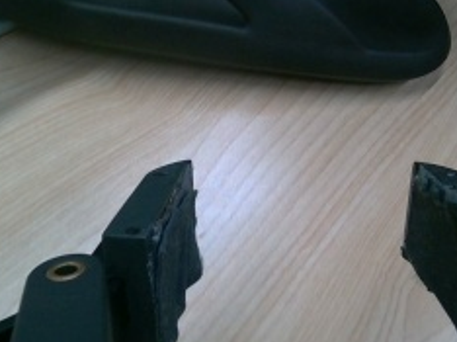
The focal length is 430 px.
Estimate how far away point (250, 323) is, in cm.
16.5
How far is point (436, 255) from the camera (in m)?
0.091
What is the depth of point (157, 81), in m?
0.213
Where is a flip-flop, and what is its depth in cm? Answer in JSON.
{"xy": [325, 16], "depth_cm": 21.7}
